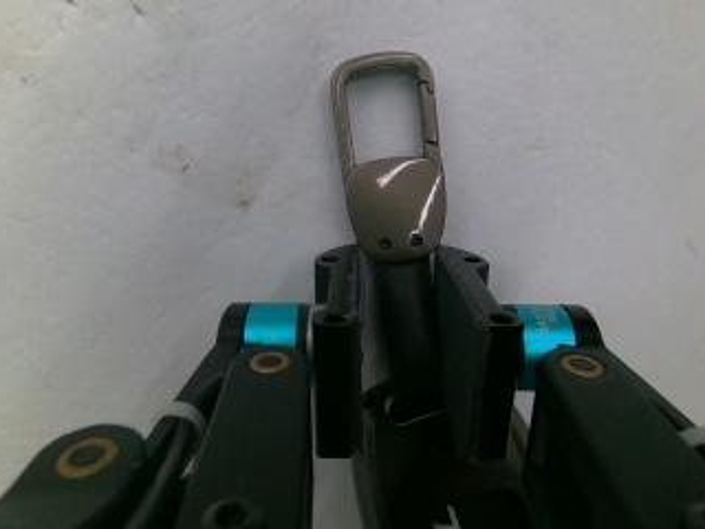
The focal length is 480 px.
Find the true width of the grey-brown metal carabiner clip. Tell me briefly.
Around 20 millimeters, I'd say.
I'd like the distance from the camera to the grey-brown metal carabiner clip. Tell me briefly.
I'd say 86 millimeters.
